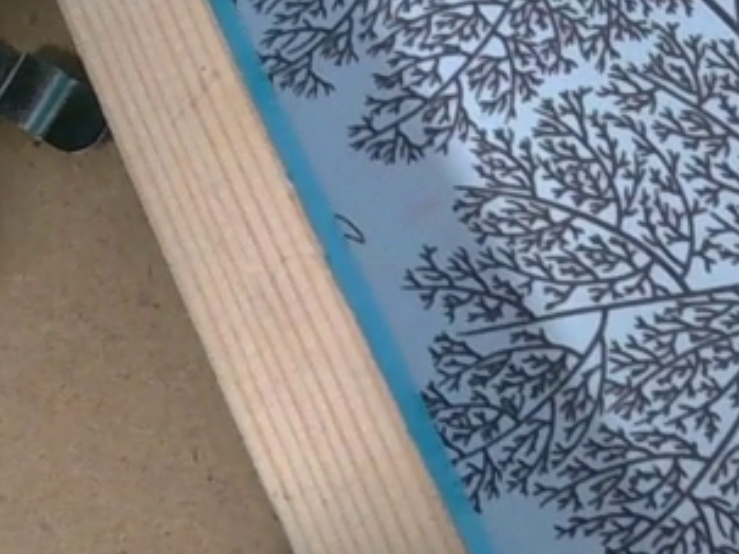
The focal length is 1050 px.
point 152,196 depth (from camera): 10.4 cm
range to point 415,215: 11.8 cm
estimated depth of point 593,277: 11.3 cm
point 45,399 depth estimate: 11.2 cm
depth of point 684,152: 11.3 cm
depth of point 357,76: 12.2 cm
